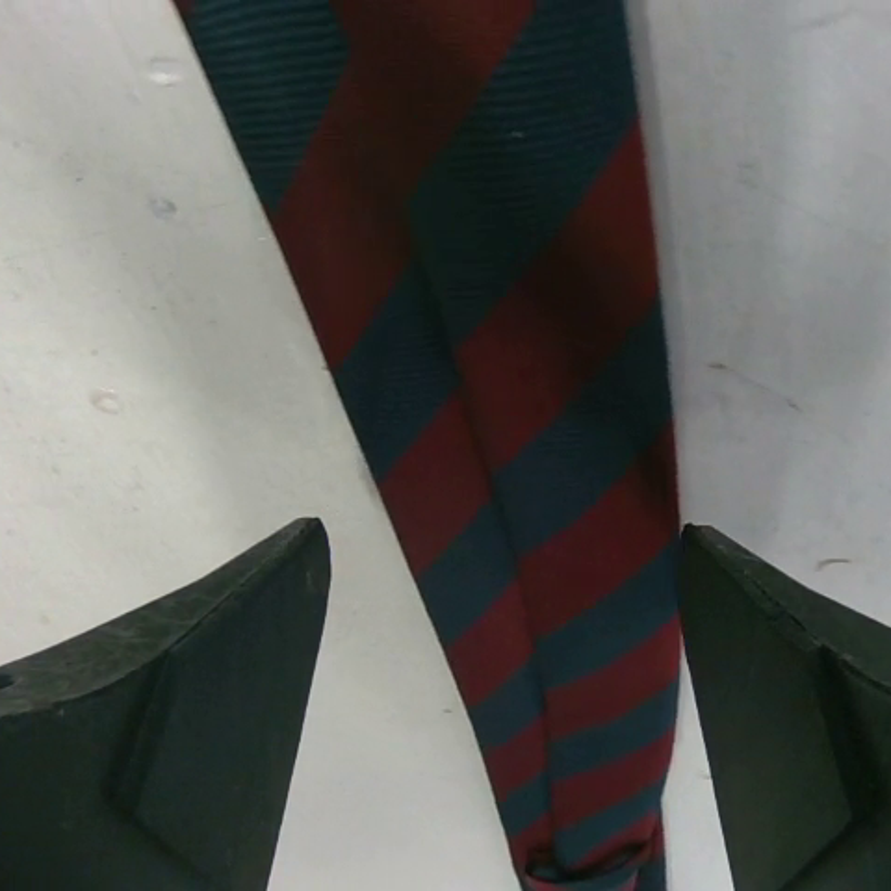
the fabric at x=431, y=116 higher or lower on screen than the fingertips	higher
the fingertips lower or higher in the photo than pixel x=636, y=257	lower
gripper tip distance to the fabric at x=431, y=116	7.5 cm
